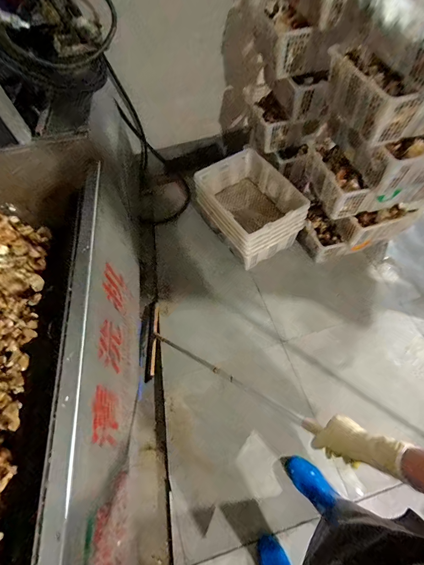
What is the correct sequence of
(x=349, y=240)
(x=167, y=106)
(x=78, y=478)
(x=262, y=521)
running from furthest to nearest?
(x=167, y=106) → (x=349, y=240) → (x=262, y=521) → (x=78, y=478)

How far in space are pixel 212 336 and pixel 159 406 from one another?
36.9 cm

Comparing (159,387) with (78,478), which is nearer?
(78,478)

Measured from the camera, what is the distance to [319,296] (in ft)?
4.684

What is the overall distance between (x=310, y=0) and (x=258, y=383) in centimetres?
150.3

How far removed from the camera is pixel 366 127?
89.1 cm

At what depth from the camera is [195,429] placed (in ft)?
3.646

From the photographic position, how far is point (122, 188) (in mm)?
1291

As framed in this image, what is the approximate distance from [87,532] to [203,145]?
1.952 metres

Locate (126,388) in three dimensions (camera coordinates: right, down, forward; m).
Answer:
(-0.273, 0.338, 0.908)

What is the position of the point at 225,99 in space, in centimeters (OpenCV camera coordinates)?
(8.6, -112.2, 175.5)

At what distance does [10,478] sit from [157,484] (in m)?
0.486

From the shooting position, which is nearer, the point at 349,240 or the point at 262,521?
the point at 262,521

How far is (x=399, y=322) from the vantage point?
1.265m

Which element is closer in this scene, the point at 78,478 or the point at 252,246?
the point at 78,478

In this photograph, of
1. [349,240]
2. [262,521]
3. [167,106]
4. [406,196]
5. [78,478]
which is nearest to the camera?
[78,478]

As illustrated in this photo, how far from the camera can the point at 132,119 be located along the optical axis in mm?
1584

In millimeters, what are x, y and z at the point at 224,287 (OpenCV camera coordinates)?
(62, 24, 1415)

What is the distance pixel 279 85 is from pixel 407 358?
50.54 inches

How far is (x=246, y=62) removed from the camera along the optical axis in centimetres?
152.9

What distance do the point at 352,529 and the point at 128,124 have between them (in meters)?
1.870

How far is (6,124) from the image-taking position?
2.786ft

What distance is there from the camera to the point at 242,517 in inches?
38.29
